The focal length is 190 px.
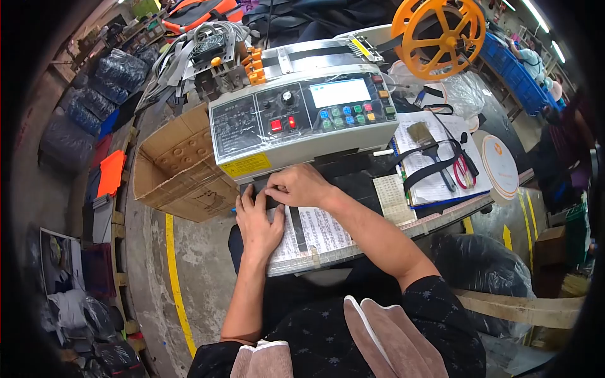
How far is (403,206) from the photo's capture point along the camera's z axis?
0.433m

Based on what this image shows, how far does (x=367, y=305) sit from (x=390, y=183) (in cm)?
29.9

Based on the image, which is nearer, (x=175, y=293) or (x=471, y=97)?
(x=471, y=97)

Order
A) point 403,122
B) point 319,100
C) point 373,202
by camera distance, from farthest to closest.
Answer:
point 403,122 → point 373,202 → point 319,100

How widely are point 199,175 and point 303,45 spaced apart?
49.1cm

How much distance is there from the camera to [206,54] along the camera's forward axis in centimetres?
27.6

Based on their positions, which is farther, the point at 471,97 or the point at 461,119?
the point at 471,97

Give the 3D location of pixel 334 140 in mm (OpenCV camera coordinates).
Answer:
(64, -122, 429)

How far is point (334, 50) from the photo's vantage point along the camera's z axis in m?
0.394

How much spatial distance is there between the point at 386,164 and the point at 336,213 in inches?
8.05

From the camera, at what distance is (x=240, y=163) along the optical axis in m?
0.390

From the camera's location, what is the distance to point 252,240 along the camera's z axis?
0.383m

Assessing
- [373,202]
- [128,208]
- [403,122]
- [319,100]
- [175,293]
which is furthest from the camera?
[128,208]

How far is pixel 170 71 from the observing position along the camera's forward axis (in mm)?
469

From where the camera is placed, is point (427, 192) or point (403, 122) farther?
point (403, 122)

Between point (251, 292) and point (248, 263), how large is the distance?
66mm

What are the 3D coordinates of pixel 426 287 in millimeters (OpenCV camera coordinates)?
(212, 167, 266)

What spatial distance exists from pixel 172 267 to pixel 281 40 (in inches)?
59.96

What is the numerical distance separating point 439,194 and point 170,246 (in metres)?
1.596

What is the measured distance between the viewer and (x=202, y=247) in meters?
1.141

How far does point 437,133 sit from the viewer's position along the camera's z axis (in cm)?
45.7

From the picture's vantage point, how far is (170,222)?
3.967ft

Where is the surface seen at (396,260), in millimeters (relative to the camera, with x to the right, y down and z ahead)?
(177, 132, 337)
